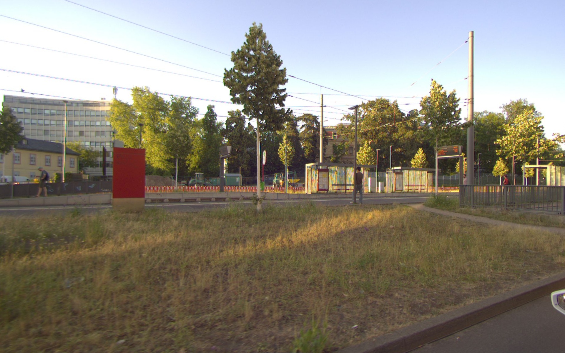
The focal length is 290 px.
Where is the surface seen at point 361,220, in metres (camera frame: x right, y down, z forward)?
(2.43, 1.26, 9.17)

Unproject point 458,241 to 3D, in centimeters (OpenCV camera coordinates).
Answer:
(418, 145, 698)

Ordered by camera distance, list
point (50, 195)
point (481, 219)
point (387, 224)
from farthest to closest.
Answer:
point (50, 195), point (481, 219), point (387, 224)

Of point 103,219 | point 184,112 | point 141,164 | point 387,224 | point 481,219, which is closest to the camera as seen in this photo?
point 103,219

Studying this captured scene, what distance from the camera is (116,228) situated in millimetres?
6843

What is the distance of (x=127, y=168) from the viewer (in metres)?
9.10

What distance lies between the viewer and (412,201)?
621 inches

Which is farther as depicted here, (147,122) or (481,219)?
(147,122)

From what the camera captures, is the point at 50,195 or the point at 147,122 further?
the point at 147,122

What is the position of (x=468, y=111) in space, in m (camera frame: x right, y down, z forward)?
(10.69, -3.73, 16.85)

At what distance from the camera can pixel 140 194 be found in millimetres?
9309

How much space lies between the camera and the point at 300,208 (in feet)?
32.7

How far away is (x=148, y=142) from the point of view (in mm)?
53407

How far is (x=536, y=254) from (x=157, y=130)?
6476cm

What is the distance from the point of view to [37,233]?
5979 mm

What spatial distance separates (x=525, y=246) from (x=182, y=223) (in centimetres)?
822

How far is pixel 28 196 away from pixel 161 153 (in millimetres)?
44650

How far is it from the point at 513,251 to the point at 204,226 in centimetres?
701

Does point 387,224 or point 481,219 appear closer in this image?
point 387,224

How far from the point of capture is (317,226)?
800 centimetres

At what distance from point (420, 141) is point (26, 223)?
7238 centimetres

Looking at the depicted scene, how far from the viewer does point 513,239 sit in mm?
6933

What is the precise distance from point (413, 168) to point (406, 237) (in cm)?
3054
